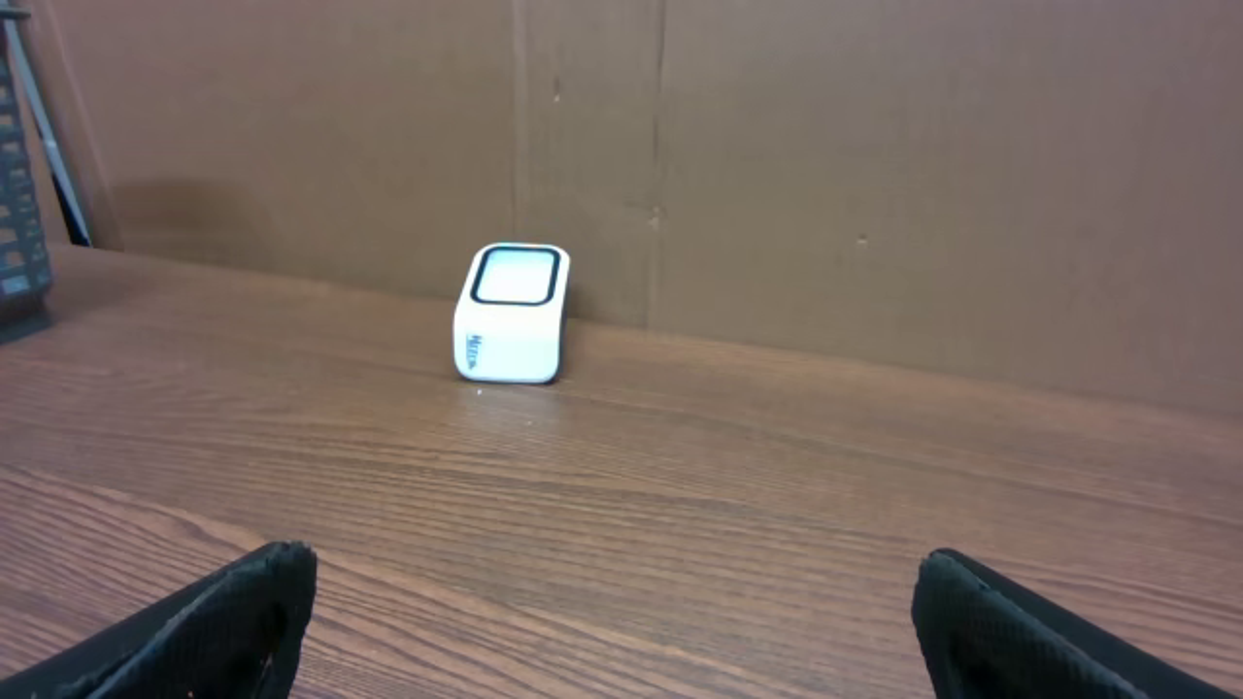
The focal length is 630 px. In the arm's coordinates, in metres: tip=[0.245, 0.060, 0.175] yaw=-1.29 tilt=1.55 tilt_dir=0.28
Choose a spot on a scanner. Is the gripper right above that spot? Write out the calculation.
Scanner: at (513, 313)
Where the gripper would land: below the image
Gap right in the image ≈ -0.082 m
Gap up in the image ≈ 0.414 m
Image right, in the arm's axes = (cos(yaw), sin(yaw)) = (cos(-1.29), sin(-1.29)) = (0.277, -0.961)
Image up, in the arm's axes = (-sin(yaw), cos(yaw)) = (0.961, 0.277)
Move = gap right · image right + gap up · image up = -0.082 · (0.277, -0.961) + 0.414 · (0.961, 0.277) = (0.375, 0.193) m
Target = tip + move = (0.245, 0.060) + (0.375, 0.193) = (0.620, 0.253) m
Distance to move = √(0.375² + 0.193²) = 0.422 m
Lined up (within 0.02 m)? 0.422 ≥ 0.02, so no
